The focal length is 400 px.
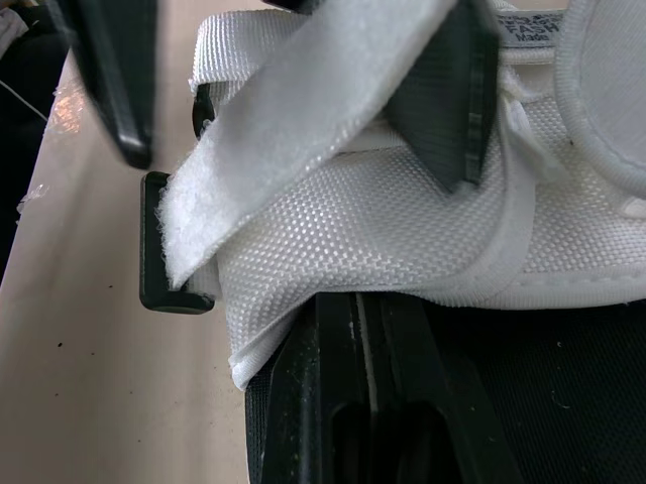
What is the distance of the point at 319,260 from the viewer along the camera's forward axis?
0.226ft

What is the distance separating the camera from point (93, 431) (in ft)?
0.389

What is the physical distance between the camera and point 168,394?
119 mm

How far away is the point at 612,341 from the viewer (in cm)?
7.9

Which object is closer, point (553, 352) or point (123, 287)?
point (553, 352)

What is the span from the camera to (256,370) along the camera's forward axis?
0.265 feet

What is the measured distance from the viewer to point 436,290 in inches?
2.66

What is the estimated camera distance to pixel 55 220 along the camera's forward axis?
18.5cm

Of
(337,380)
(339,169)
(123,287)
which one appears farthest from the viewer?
(123,287)

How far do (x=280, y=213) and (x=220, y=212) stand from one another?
12mm

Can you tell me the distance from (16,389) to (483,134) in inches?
6.41

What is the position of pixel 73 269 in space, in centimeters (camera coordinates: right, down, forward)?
(-10.1, 1.2, 16.2)

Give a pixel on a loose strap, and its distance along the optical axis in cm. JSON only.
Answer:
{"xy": [303, 131], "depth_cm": 6.0}

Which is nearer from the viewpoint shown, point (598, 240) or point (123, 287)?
point (598, 240)

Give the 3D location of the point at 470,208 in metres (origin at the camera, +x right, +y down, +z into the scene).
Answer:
(0.026, -0.006, 0.069)

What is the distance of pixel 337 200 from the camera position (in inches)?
2.90

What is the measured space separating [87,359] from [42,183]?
0.395 ft
